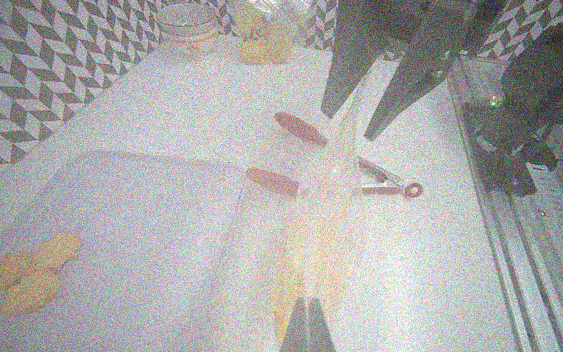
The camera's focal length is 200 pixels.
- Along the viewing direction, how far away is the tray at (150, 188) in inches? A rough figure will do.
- 12 in or so.
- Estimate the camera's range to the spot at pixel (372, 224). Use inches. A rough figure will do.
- About 10 in from the camera.
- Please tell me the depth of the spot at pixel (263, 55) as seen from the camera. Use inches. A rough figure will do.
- I'd estimate 18 in.
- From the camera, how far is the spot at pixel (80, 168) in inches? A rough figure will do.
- The depth is 13 in.
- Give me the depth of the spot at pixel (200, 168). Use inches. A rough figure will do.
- Estimated at 12 in.
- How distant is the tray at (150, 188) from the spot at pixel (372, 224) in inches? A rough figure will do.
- Just about 12 in.
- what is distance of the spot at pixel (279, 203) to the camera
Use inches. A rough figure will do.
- I'd estimate 11 in.
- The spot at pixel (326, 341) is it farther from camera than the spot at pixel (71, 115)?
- nope
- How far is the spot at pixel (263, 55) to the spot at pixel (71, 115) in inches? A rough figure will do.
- Just about 16 in.
